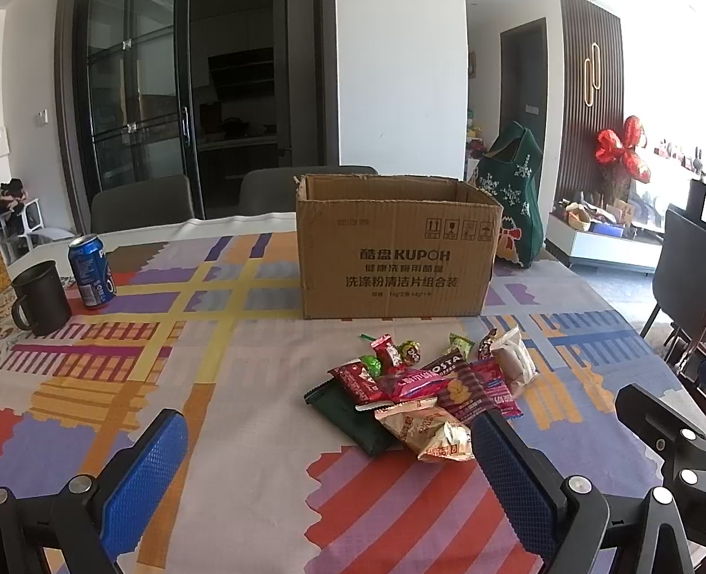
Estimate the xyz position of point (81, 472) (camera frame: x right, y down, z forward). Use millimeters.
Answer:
(-237, 159, 198)

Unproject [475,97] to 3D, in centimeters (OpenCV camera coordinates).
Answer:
(152.5, -233.7, 357.1)

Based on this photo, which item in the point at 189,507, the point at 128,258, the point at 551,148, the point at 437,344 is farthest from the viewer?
the point at 551,148

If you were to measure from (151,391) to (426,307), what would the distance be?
0.331 metres

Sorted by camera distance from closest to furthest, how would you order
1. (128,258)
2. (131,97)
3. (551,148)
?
(128,258)
(131,97)
(551,148)

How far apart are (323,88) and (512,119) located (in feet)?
9.127

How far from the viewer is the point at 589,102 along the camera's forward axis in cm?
191.9

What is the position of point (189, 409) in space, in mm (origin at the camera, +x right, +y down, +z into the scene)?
(-153, 114, 283)

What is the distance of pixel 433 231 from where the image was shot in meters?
0.368

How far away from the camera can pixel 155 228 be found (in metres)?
0.812

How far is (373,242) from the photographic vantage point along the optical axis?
0.371m

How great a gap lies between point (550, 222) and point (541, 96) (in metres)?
1.455

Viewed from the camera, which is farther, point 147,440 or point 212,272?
point 212,272

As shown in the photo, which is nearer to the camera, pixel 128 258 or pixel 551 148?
pixel 128 258

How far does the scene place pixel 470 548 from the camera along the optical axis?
0.574ft

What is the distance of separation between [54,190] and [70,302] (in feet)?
5.523

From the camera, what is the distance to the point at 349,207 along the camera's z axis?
0.350 metres

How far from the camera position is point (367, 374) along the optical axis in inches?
11.58

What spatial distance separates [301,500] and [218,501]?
2.49 inches

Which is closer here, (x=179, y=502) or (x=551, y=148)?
(x=179, y=502)

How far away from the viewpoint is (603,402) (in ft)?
0.942

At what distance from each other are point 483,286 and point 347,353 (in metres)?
0.188

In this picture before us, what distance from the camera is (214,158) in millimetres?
3233
